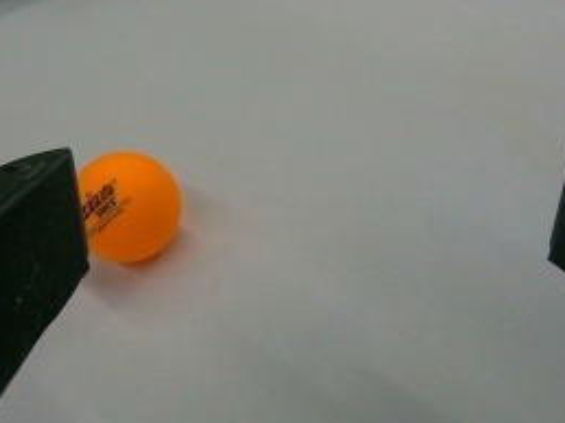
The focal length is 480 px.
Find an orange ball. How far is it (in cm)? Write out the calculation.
Location: (128, 189)
Edge pixels: (130, 152), (130, 261)
Apparent size = 261 − 152 = 109 px
Physical size ≈ 3.8 cm
Distance = focal length × physical size ÷ apparent size = 480 × 3.8 ÷ 109 = 16.7 cm
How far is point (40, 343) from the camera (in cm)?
15.5
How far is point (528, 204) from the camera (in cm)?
18.7
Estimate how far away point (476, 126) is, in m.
0.23
